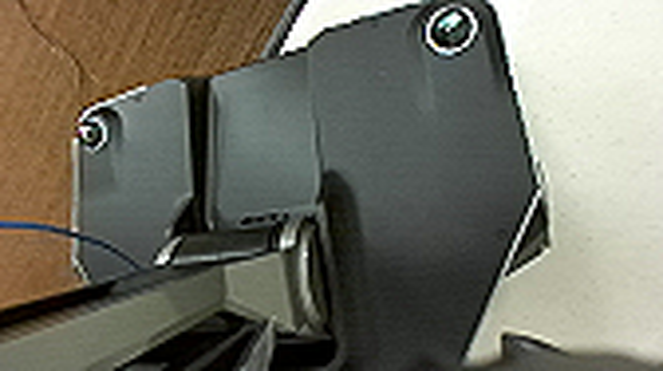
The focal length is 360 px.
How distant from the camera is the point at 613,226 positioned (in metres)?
0.598

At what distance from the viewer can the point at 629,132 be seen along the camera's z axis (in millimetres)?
595

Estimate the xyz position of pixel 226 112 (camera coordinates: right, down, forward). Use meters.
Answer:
(-0.152, -0.107, 0.524)

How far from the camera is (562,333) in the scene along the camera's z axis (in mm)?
613

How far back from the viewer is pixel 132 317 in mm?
197

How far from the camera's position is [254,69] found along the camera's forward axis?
1.730 ft

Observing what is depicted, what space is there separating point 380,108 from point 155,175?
336mm

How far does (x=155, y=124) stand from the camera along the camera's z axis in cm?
53.0

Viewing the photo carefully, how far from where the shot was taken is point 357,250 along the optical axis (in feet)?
1.280

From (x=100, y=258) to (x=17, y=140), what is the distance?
0.744 metres

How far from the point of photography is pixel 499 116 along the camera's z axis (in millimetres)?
377

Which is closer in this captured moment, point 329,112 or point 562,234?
point 329,112

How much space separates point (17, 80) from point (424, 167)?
3.813 feet

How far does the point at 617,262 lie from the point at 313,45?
1.983 ft

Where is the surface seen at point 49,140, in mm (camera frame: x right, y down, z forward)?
(-753, -122, 953)

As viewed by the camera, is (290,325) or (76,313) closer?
(76,313)

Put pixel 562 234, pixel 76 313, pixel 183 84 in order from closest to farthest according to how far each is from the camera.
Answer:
pixel 76 313 < pixel 183 84 < pixel 562 234

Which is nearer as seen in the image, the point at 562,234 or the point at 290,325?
the point at 290,325

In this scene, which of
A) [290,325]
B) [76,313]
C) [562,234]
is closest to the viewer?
[76,313]

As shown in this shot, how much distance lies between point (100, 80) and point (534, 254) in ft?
3.314

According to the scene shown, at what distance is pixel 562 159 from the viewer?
620 mm

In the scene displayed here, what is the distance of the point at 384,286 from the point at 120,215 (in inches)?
15.67

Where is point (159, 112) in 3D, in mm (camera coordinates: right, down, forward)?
(-254, -109, 531)
